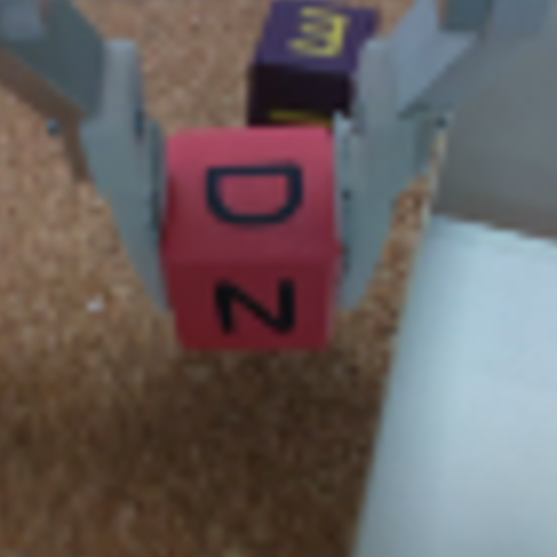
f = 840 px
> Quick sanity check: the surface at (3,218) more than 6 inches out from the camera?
yes
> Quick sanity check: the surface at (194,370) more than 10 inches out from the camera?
no
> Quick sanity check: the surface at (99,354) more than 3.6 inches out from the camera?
yes
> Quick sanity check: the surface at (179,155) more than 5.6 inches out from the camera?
yes
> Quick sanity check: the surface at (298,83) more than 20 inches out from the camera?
no
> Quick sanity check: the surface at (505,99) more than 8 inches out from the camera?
yes
